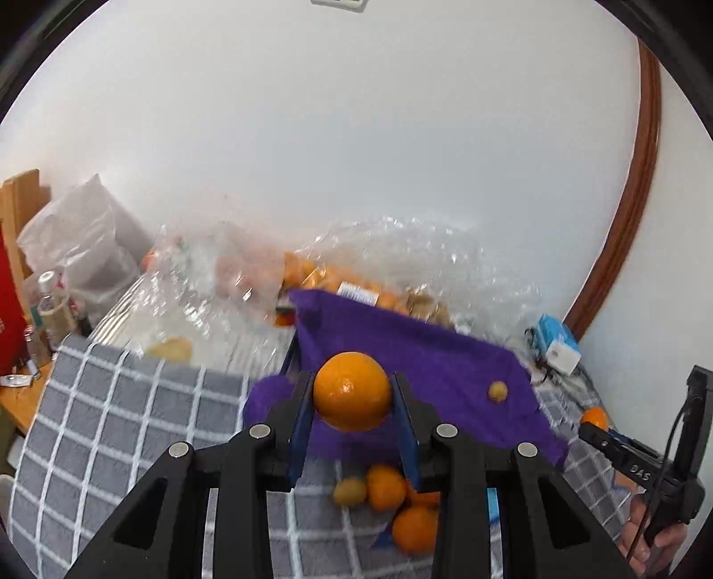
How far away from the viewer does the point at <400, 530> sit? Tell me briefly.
Its depth is about 0.147 metres.
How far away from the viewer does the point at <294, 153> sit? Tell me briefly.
Its depth is about 0.371 metres.
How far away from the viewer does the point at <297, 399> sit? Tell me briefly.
Its depth is about 0.094 metres.
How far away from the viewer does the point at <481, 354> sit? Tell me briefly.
Its depth is about 0.376 metres.
